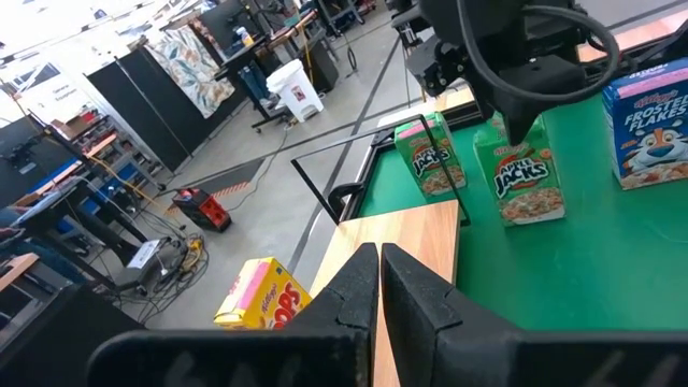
Query: Which of the surface at (402,224) and the surface at (140,118) is the camera farther from? Return JSON.
Result: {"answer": "surface at (140,118)"}
Query: Which of the surface at (47,28) and the surface at (182,304) is the camera farther from? Return JSON.
Result: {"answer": "surface at (47,28)"}
Query: Which of the surface at (235,48) and the surface at (173,134) is the camera farther from? Return JSON.
Result: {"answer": "surface at (173,134)"}
Query: depth from camera for the surface at (270,224)
Answer in feet. Round it. Return JSON.
Result: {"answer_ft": 9}
Query: Could you tell me how far apart the surface at (140,118) and the surface at (182,304) really are? Answer in feet. Round it. Return JSON.
Result: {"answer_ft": 12}
